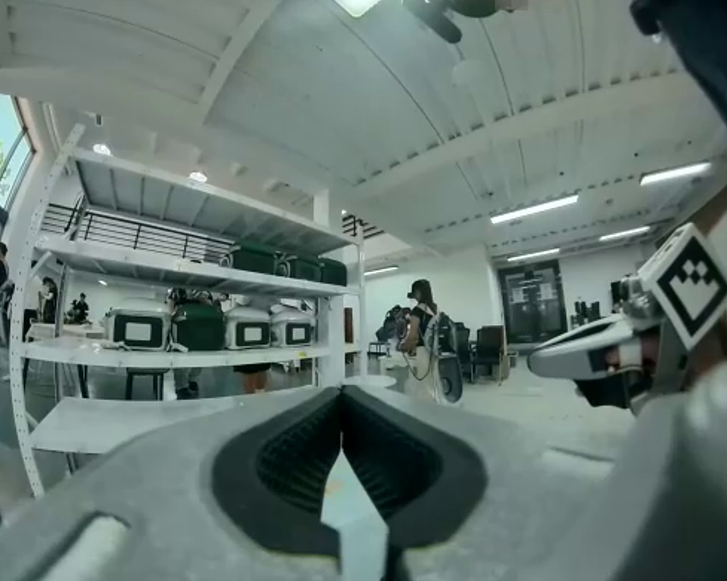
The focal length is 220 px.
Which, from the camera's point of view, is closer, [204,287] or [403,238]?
[204,287]

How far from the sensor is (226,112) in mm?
1309

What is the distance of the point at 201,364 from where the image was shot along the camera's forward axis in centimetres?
82.1

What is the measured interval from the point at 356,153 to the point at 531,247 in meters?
4.810

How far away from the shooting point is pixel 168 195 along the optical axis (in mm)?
885

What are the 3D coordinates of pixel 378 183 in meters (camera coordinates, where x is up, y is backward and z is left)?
(1.257, -2.469, -0.191)

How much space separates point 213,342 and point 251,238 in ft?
2.948

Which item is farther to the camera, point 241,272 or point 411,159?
point 411,159

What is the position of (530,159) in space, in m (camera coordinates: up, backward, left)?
(1.462, -2.046, -1.950)

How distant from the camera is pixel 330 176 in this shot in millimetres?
2340

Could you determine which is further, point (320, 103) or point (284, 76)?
point (320, 103)

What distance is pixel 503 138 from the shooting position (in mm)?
1592

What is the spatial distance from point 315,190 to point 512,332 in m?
5.595

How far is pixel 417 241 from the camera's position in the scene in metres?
3.962

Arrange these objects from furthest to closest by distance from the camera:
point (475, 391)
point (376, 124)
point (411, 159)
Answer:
point (475, 391) → point (411, 159) → point (376, 124)

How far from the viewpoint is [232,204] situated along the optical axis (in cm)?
106.2

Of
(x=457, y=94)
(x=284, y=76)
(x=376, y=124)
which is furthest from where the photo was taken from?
(x=376, y=124)

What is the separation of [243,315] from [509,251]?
575.1 centimetres

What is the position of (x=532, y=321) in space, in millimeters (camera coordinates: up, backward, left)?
(-811, -4971, -4254)

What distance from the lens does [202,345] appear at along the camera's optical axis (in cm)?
97.7

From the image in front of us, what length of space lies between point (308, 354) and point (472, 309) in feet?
14.659

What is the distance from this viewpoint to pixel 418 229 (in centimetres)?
403.5

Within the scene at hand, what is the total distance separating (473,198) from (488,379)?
3.144m
